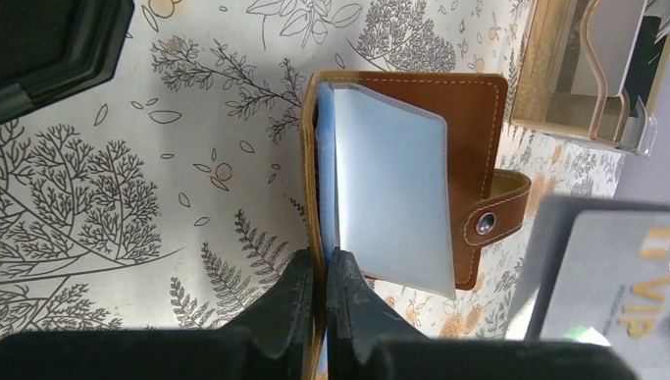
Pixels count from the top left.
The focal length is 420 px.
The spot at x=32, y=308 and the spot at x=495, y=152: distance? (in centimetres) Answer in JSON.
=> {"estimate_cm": 17.5}
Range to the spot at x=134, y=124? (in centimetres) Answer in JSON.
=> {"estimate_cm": 14.1}
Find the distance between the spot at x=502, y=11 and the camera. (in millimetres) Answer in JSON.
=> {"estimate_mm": 294}
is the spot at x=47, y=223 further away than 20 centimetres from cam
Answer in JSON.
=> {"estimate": false}
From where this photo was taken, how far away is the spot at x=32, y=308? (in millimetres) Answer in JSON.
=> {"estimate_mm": 130}
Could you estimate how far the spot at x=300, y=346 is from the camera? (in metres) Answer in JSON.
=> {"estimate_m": 0.068}
